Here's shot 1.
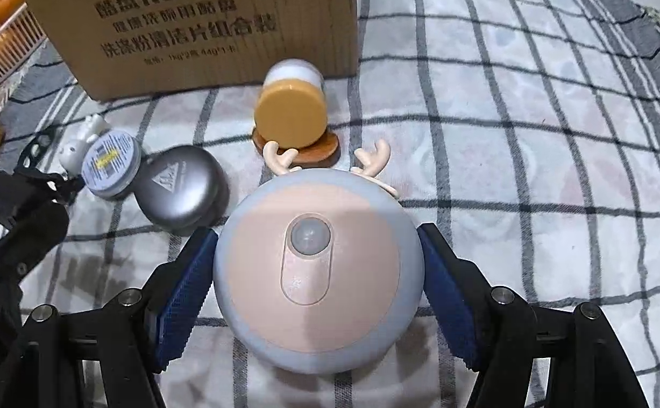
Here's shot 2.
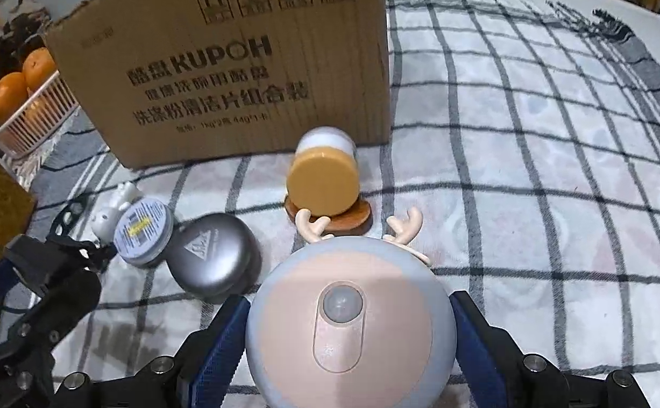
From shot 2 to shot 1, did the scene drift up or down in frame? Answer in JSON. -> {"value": "up"}
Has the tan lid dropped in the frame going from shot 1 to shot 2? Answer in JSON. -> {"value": "yes"}
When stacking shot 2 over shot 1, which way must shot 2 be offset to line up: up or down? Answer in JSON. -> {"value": "up"}
